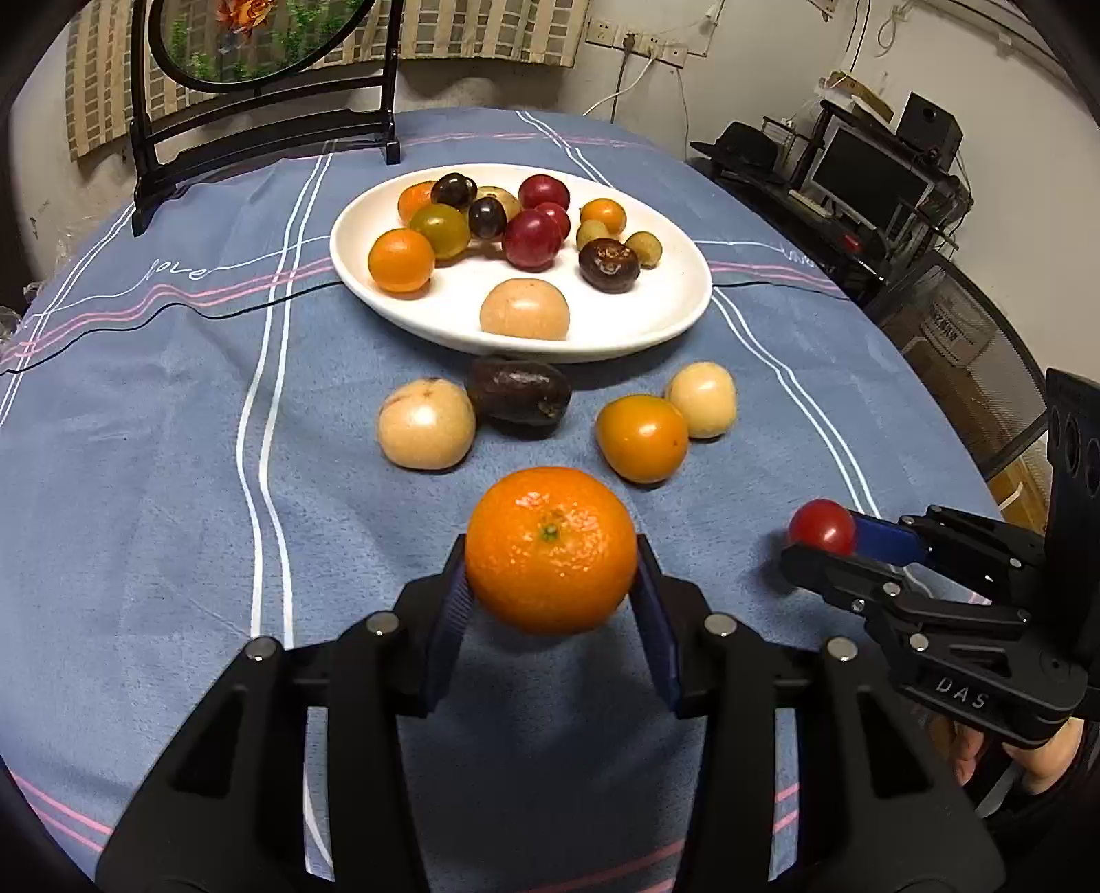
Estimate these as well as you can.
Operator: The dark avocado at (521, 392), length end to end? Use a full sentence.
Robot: The longest visible dimension of the dark avocado at (521, 392) is 43 millimeters.
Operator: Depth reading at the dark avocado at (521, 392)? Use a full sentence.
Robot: From where the picture was taken, the dark avocado at (521, 392) is about 166 millimeters away.
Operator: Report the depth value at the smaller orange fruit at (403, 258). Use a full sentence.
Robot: From where the picture was taken, the smaller orange fruit at (403, 258) is about 208 millimeters away.
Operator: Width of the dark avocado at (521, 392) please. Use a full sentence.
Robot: Side to side, the width of the dark avocado at (521, 392) is about 26 millimeters.
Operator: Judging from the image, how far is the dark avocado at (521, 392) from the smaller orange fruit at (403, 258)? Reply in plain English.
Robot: Straight-line distance, the dark avocado at (521, 392) to the smaller orange fruit at (403, 258): 114 millimeters.
